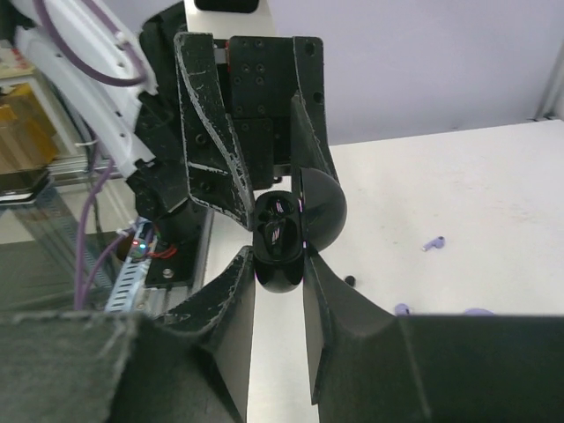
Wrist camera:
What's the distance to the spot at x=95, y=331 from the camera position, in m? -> 0.033m
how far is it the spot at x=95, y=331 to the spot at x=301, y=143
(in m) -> 0.184m
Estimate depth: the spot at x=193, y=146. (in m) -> 0.218m
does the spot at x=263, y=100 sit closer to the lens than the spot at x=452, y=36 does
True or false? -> true
